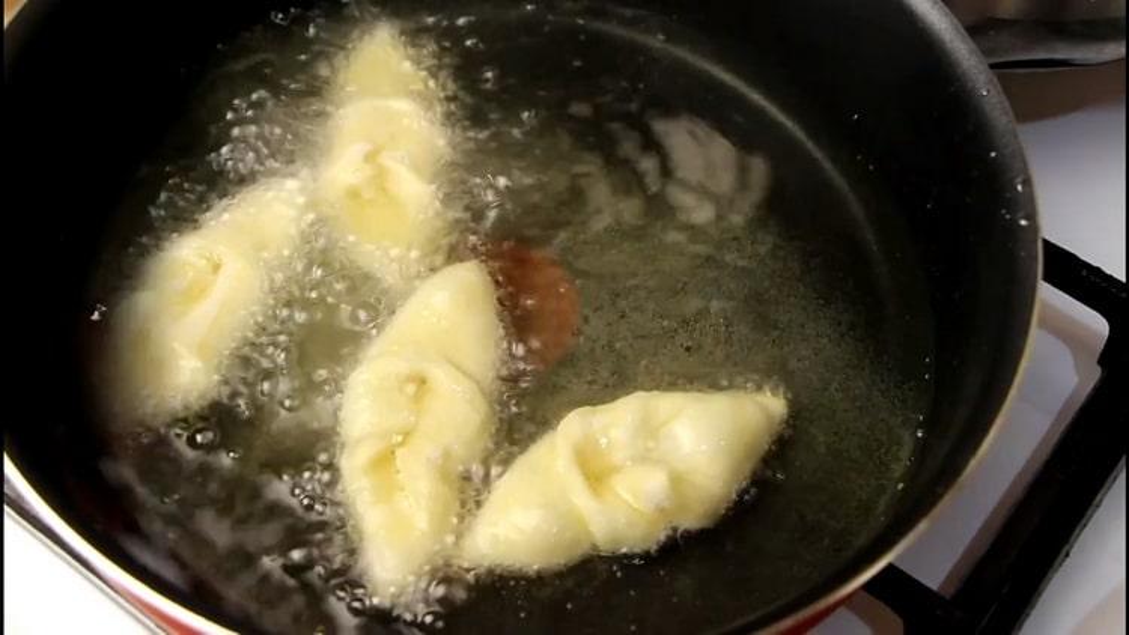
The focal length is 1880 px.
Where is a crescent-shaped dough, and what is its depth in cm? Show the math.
Location: (419, 425)
Opposite edges: (380, 596), (458, 265)
Span in pixels = √((458 − 380)² + (596 − 265)²) = 340 px
True span ≈ 8.5 cm
Distance from the camera = focal length × true span ÷ span in pixels = 1880 × 8.5 ÷ 340 = 47.0 cm
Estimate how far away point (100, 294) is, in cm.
50.9
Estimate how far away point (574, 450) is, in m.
0.462
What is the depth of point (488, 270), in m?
0.509
